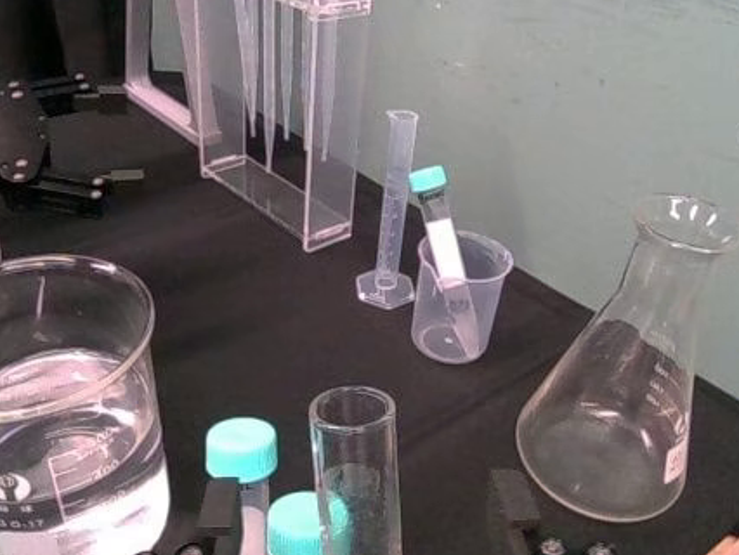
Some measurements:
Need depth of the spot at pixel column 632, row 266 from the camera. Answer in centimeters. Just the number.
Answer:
30.1
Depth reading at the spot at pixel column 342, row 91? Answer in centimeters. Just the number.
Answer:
47.1
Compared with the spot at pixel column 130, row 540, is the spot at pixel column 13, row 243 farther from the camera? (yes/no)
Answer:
yes
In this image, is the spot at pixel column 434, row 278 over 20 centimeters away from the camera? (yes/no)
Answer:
yes
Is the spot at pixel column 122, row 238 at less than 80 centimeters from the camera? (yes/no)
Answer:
yes
